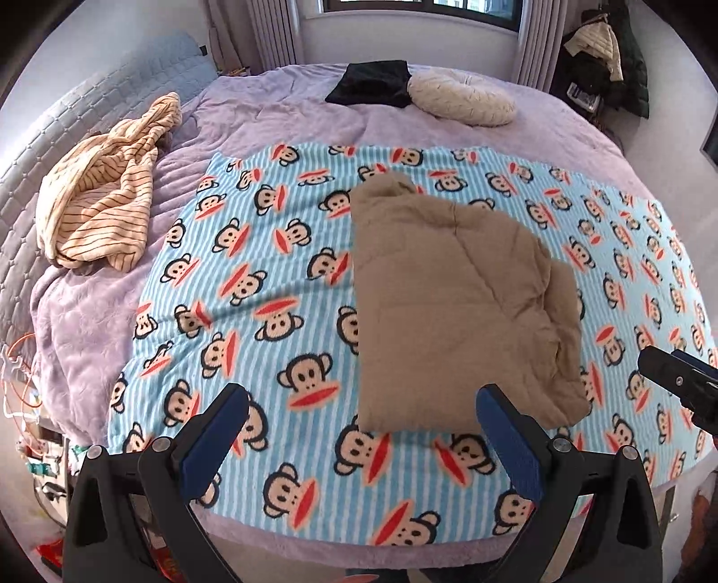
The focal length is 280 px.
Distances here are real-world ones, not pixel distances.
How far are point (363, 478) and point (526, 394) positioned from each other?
0.665 ft

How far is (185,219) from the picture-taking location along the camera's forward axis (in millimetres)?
487

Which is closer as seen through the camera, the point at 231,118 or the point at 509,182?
the point at 509,182

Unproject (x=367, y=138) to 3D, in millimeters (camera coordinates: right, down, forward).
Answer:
(14, -433, 620)

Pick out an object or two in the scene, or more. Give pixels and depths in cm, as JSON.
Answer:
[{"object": "jacket", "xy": [453, 310], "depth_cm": 27.4}, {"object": "cushion", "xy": [462, 101], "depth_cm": 59.8}, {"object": "monkey blanket", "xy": [251, 287], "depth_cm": 42.1}]

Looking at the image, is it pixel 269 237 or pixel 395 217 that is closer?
pixel 395 217

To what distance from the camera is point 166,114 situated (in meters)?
0.544

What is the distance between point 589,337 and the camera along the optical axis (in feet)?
1.134

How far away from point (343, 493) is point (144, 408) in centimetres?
31.7

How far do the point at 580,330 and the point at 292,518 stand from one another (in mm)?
431

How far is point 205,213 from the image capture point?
0.477 metres

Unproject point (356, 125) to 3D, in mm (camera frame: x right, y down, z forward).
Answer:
(-16, -512, 664)

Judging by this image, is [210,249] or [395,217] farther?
[210,249]

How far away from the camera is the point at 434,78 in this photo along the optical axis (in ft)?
2.054

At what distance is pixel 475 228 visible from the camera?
0.317 m

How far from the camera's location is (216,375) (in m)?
0.351

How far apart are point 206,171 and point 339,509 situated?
756mm

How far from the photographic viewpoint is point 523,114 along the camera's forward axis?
0.716 m
